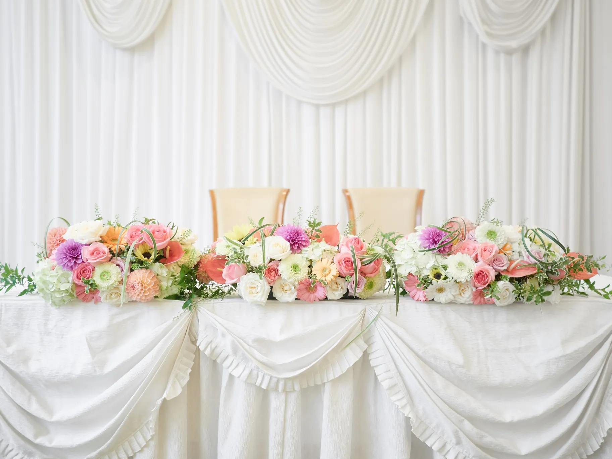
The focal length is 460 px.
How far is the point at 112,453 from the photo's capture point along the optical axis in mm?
1202

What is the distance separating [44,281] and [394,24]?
9.96ft

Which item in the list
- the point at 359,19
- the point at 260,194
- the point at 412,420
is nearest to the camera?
the point at 412,420

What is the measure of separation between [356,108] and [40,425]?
2892 mm

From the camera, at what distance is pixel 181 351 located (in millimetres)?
1224

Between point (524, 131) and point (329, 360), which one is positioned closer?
point (329, 360)

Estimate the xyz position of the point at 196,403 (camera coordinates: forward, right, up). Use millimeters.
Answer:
(1278, -306, -487)

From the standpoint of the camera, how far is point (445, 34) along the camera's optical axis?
3.44 metres

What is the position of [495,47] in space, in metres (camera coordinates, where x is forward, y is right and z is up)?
(3.36, 1.39, 1.34)

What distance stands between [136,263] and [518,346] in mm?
1045

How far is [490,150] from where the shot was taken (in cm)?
346

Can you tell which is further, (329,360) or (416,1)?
(416,1)

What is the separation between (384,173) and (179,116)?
5.43 feet

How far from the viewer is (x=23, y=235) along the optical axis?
3.64 metres

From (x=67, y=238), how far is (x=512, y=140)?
10.6 feet

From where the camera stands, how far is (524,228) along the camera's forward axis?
4.11 feet

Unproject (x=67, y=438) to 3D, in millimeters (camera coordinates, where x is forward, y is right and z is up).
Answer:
(1210, -633, -553)

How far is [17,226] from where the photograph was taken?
3.65 m

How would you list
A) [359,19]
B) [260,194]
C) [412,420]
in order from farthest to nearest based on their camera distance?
[359,19], [260,194], [412,420]

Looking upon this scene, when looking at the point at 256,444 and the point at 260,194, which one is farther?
the point at 260,194

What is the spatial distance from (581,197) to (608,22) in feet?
4.28

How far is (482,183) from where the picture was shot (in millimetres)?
3485

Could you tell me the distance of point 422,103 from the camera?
3462mm
